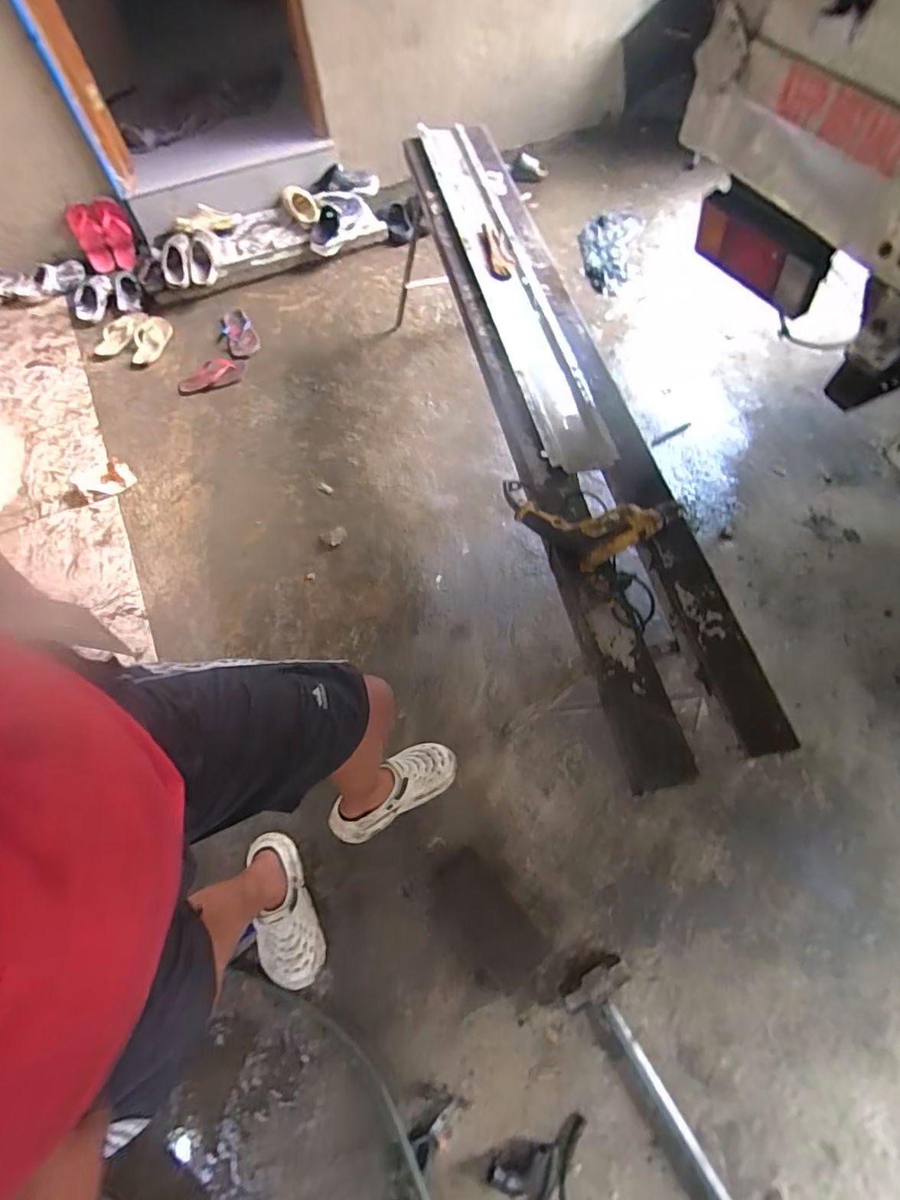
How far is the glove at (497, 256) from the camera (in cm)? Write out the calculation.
Opposite edges: (486, 224), (505, 281)
Actual size ≈ 16.9 cm
Apparent size = √((505 − 486)² + (281 − 224)²) = 60 px
Focal length ≈ 520 px
Distance = focal length × actual size / apparent size = 520 × 16.9 / 60 = 146.5 cm
